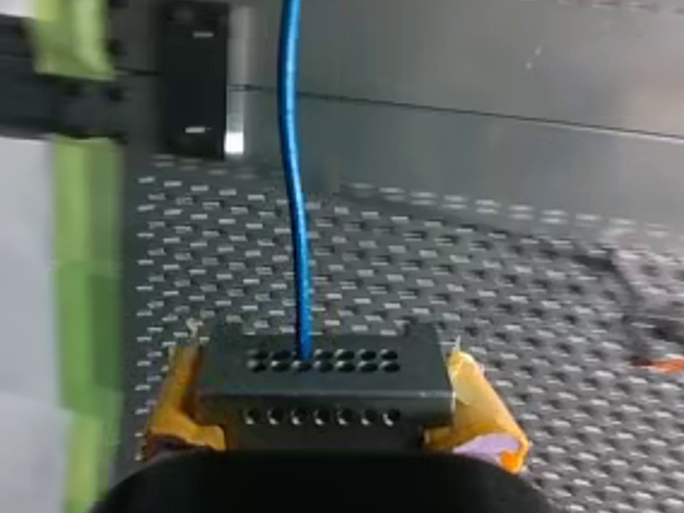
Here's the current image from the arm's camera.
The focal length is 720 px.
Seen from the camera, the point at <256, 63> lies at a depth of 0.465m.
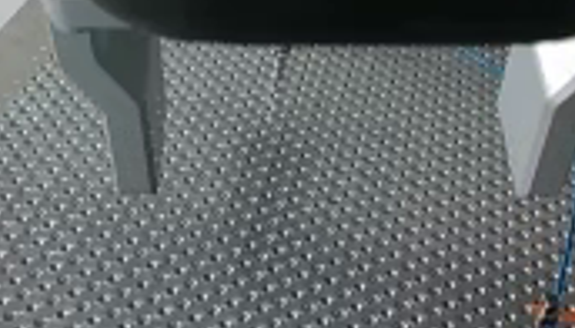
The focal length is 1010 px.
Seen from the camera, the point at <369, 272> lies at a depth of 0.700m.
